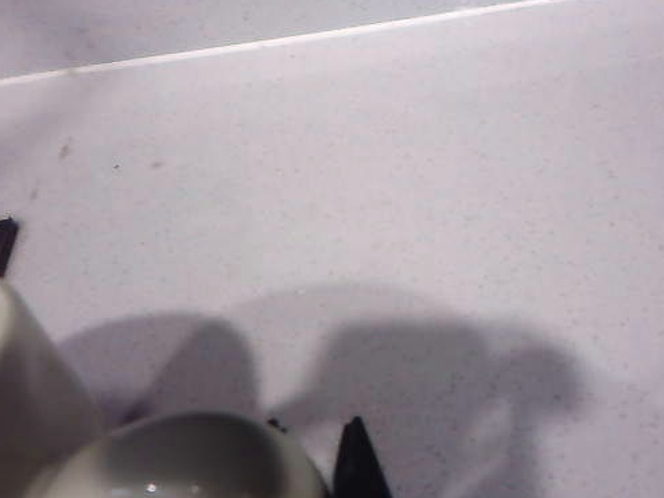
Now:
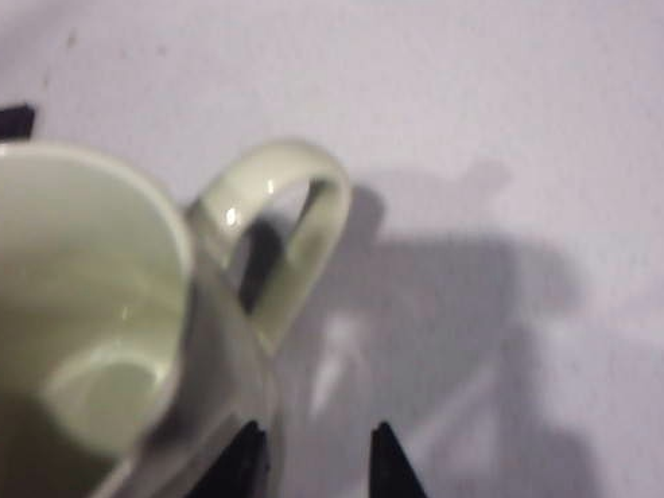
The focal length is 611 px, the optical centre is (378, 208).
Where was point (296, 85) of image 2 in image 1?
[293, 204]
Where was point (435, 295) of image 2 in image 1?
[437, 453]
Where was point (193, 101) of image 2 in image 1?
[184, 219]
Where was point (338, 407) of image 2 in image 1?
out of view
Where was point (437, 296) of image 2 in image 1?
[439, 454]
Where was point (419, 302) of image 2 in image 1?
[419, 461]
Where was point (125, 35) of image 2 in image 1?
[121, 147]
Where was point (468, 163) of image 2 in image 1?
[472, 296]
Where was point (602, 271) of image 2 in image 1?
[623, 429]
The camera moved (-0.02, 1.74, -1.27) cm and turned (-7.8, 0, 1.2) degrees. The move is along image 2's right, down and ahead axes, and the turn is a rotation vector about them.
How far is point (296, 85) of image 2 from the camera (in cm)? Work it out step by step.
Same point in image 1: (293, 204)
Lens distortion: small
Corrected for the turn = (293, 204) rotated by (7.8, 0, -1.2) degrees = (291, 122)
Shift in y = 122 - 85 = 37 px
Pixels from centre = 122 - 208 = -86 px
Depth = (focal length * move down - pixels from centre * move ahead) / shift = (611 * 1.74 - (-86) * (-1.27)) / 37 = (1063.14 - 109.22) / 37 = 953.92 / 37 = 25.8 cm
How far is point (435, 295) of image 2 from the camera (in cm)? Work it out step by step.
Same point in image 1: (437, 453)
Lens distortion: small
Corrected for the turn = (437, 453) rotated by (7.8, 0, -1.2) degrees = (439, 360)
Shift in y = 360 - 295 = 65 px
Pixels from centre = 360 - 208 = 152 px
Depth = (focal length * move down - pixels from centre * move ahead) / shift = (611 * 1.74 - 152 * (-1.27)) / 65 = (1063.14 - (-193.04)) / 65 = 1256.18 / 65 = 19.3 cm
